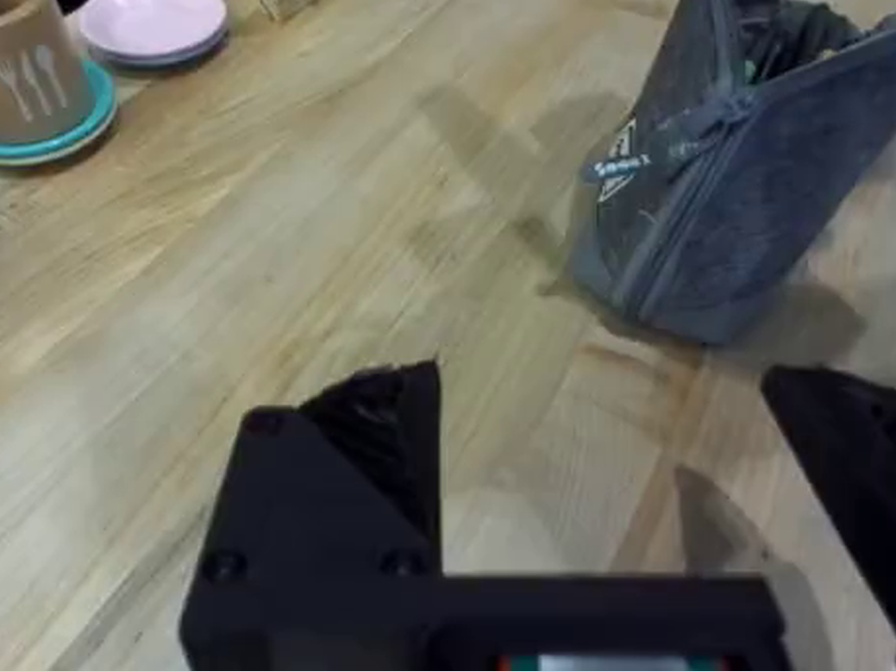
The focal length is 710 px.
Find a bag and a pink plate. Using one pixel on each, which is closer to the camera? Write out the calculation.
Bag: pixel (750, 141), depth ≈ 26.1 cm
Pink plate: pixel (159, 14), depth ≈ 40.8 cm
Depths: 26.1 < 40.8
Answer: bag
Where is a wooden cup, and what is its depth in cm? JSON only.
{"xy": [6, 63], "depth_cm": 30.5}
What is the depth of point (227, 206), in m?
0.34
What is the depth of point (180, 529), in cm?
24.5
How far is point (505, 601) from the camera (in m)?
0.07
